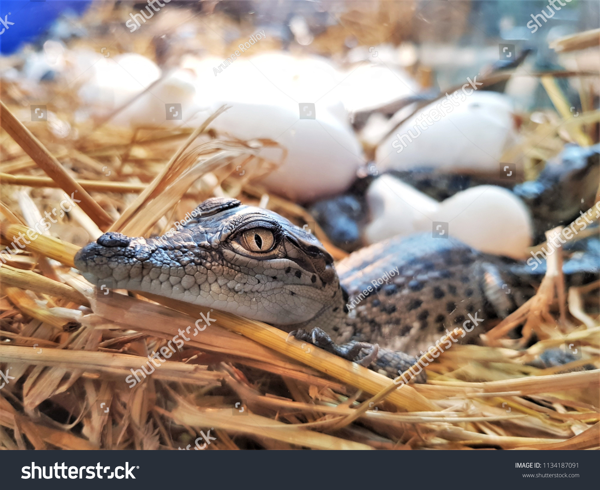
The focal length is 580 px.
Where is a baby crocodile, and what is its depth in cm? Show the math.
Position in the image: (309, 282)
Edges: (78, 252), (510, 309)
Apparent size = √((510 - 78)² + (309 - 252)²) = 436 px
Real size ≈ 9.7 cm
Distance = focal length · real size / apparent size = 580 · 9.7 / 436 = 12.9 cm
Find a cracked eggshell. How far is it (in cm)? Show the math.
Position in the image: (280, 118)
Edges: (187, 59), (352, 179)
Apparent size = √((352 - 187)² + (179 - 59)²) = 204 px
Real size ≈ 5.2 cm
Distance = focal length · real size / apparent size = 580 · 5.2 / 204 = 14.8 cm
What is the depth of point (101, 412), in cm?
11.8
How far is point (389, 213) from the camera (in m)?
0.162
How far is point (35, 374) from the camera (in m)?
0.119
